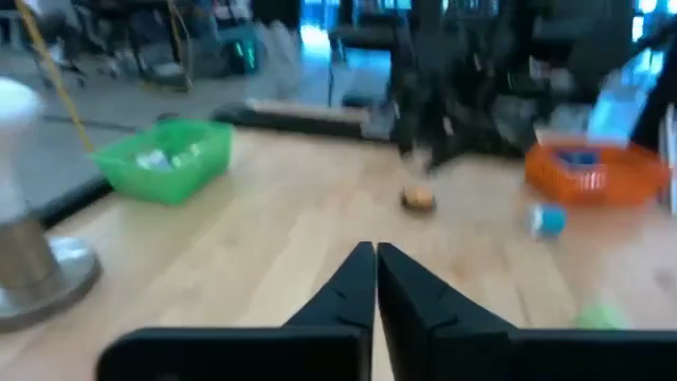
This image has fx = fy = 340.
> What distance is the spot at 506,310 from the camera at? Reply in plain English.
The estimated depth of the spot at 506,310 from the camera is 293mm.
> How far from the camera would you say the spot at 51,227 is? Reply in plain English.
The spot at 51,227 has a depth from the camera of 373mm.
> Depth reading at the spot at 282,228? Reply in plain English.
The z-distance from the camera to the spot at 282,228 is 386mm.
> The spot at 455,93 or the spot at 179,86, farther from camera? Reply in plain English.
Comparing how far the spot at 455,93 and the spot at 179,86 are from the camera, the farther is the spot at 179,86.
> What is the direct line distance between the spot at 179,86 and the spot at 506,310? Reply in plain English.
A string stretched from the spot at 179,86 to the spot at 506,310 would measure 4157mm.
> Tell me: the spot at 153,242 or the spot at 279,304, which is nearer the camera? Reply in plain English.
Of the spot at 153,242 and the spot at 279,304, the one in front from the camera's view is the spot at 279,304.
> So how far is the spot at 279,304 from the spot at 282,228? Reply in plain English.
The distance of the spot at 279,304 from the spot at 282,228 is about 110mm.
